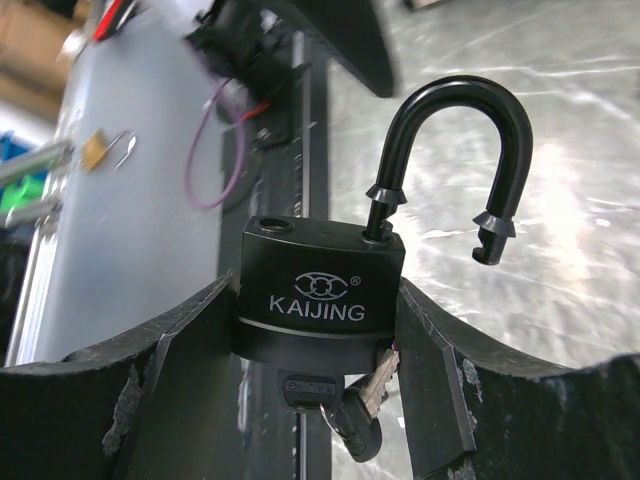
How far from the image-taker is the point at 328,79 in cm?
51.0

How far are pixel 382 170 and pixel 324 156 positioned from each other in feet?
1.20

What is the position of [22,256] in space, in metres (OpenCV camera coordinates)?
(-0.621, 0.038, 0.792)

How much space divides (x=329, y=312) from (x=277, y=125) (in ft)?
1.46

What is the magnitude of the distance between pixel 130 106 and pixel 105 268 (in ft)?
0.98

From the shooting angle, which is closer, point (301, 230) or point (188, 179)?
point (301, 230)

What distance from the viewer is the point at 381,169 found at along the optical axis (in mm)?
123

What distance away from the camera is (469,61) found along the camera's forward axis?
422 mm

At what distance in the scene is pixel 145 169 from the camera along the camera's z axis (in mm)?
626

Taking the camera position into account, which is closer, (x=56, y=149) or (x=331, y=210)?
(x=331, y=210)

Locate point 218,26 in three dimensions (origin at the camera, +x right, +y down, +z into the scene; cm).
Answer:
(-11.6, -22.5, 41.5)

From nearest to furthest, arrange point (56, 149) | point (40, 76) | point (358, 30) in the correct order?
point (358, 30) < point (56, 149) < point (40, 76)

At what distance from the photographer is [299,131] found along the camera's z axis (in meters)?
0.50

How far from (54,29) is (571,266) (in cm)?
205.6

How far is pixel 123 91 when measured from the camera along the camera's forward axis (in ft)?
2.37

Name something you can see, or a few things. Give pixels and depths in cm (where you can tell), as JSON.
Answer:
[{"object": "black KAIJING padlock", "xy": [320, 300], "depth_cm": 11.6}, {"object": "key", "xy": [315, 385]}]

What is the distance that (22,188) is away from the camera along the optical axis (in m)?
0.83

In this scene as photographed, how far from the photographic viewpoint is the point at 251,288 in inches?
5.22
